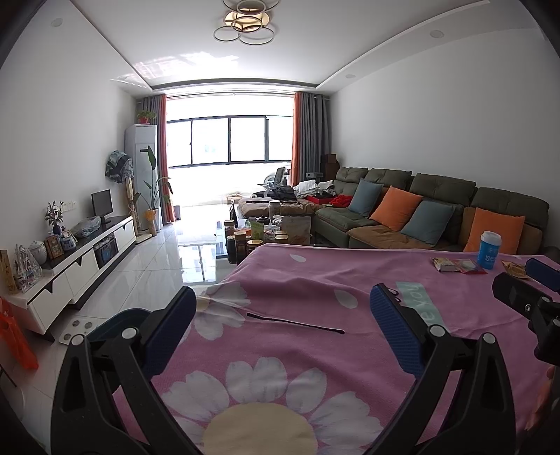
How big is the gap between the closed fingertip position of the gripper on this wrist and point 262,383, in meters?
0.110

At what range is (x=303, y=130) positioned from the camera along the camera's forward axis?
356.9 centimetres

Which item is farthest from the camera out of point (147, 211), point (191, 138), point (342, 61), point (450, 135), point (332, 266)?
point (191, 138)

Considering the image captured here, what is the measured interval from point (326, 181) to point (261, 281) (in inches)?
134.66

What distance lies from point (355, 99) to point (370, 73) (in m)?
0.552

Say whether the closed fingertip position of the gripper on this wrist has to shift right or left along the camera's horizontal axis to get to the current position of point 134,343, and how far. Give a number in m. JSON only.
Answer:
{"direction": "left", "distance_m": 0.053}

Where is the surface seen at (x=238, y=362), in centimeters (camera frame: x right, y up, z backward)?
(-4.4, -13.5, -17.7)

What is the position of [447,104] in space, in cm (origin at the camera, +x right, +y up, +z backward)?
(154.6, 113.7, -134.2)

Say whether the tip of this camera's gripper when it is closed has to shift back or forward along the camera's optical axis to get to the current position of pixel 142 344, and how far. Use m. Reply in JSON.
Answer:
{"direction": "back", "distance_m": 0.074}

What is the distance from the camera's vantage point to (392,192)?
1.832m

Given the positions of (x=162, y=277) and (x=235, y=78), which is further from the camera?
(x=235, y=78)

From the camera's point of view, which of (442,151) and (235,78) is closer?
(442,151)

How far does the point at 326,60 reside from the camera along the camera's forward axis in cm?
221.1

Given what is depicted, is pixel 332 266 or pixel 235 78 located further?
pixel 235 78

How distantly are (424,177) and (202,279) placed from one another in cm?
222.4

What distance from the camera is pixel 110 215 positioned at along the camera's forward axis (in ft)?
7.184

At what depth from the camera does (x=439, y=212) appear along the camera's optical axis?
4.257 ft

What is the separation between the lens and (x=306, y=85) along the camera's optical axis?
10.212 feet

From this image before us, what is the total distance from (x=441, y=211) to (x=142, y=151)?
3.705 metres

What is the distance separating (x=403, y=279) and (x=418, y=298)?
2.31 inches

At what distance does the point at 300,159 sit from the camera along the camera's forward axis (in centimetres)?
369.7

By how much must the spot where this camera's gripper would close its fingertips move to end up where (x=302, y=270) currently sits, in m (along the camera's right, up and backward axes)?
(0.033, -0.044, -0.242)

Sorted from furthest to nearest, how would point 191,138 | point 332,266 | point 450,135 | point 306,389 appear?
point 191,138, point 450,135, point 332,266, point 306,389

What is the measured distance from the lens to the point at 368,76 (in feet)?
7.808

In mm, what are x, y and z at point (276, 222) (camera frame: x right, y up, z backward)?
(-49, 24, -1588)

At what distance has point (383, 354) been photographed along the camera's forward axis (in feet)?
0.582

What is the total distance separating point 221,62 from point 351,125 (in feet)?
7.140
